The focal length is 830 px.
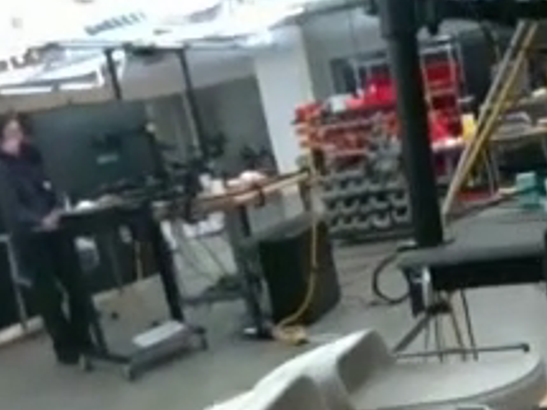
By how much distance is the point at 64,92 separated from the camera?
541.5cm

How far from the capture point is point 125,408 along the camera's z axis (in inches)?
156.41

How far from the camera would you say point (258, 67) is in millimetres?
5193

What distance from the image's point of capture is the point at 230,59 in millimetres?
5203

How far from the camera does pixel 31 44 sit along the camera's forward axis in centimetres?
534.7

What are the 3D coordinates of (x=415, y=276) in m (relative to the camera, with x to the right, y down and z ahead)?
(0.204, 0.102, 1.162)

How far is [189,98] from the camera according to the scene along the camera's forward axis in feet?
17.143

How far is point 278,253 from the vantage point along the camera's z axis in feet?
14.587

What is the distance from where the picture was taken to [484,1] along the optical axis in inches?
46.93

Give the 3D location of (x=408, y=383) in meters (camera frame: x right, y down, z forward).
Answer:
(0.093, 0.124, 0.559)

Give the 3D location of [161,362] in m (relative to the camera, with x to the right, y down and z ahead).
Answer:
(-0.590, 0.861, 4.573)

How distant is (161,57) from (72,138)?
119.7 centimetres

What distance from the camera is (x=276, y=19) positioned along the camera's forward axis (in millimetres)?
5143
